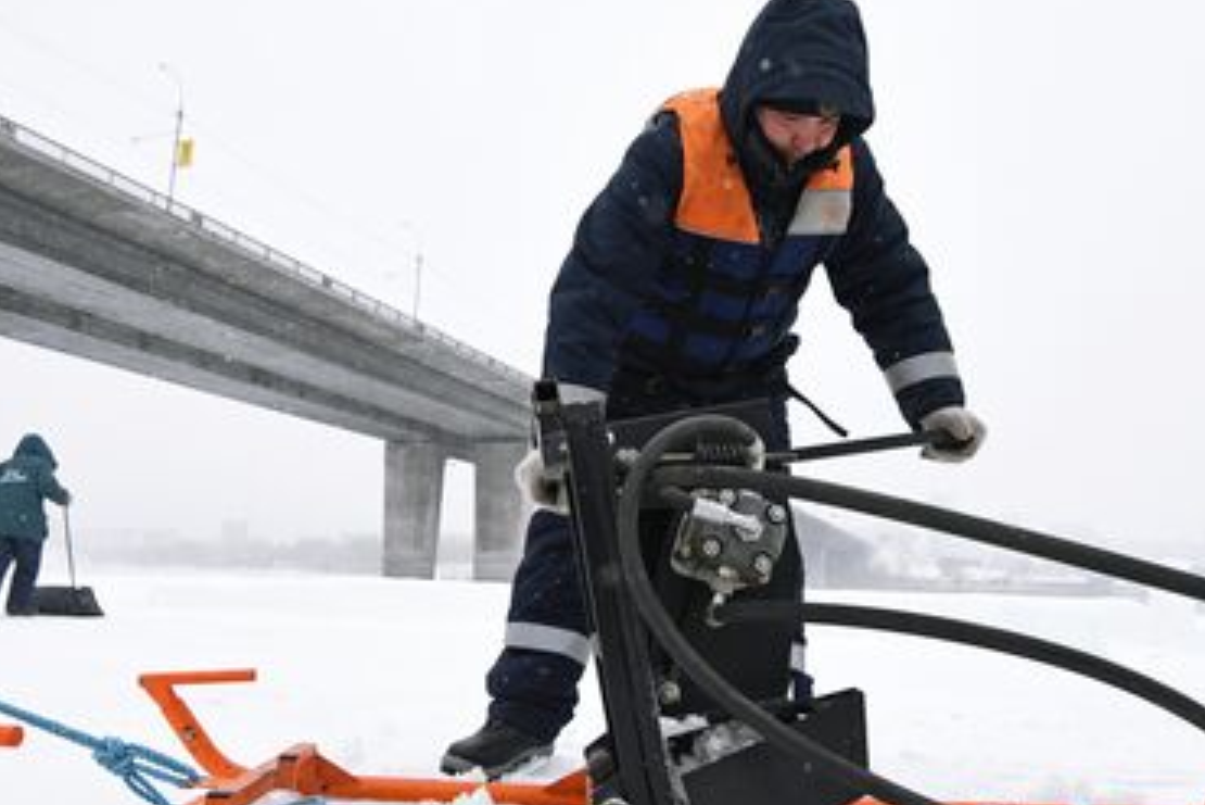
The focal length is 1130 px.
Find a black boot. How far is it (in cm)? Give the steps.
Position in the image: (493, 751)
Opposite edges: (444, 757), (552, 741)
Apparent size = sqrt((552 - 444)^2 + (757 - 741)^2) = 109 px
Physical size: about 25.5 cm
Distance from the camera = focal length * physical size / apparent size = 1130 * 25.5 / 109 = 264.4 cm
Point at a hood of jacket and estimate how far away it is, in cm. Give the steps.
Position in the image: (802, 63)
Opposite edges: (721, 102), (861, 34)
Apparent size = sqrt((861 - 721)^2 + (102 - 34)^2) = 156 px
Physical size: about 32.1 cm
Distance from the camera = focal length * physical size / apparent size = 1130 * 32.1 / 156 = 232.5 cm
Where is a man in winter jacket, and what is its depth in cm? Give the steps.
Position in the image: (718, 304)
Opposite edges: (470, 767), (861, 30)
Apparent size = sqrt((861 - 470)^2 + (767 - 30)^2) = 834 px
Physical size: about 189.0 cm
Distance from the camera = focal length * physical size / apparent size = 1130 * 189.0 / 834 = 256.1 cm
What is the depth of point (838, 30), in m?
2.350
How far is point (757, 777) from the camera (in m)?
1.782
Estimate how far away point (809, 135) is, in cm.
240.3
